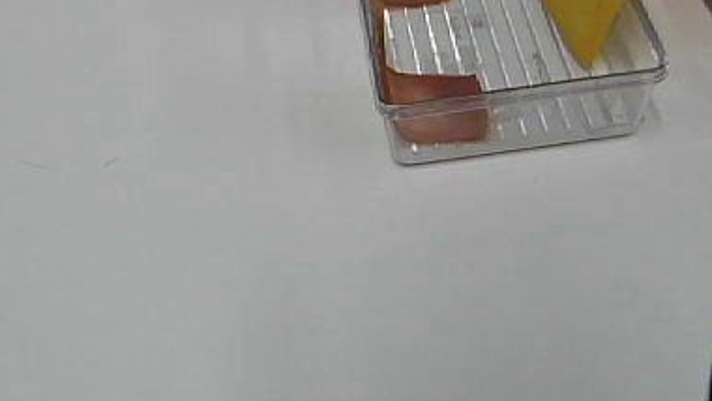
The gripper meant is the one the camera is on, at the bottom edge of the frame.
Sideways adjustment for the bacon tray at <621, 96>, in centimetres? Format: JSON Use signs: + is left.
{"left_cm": -13.8}
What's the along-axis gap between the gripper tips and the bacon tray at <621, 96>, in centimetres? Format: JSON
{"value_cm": 31.0}
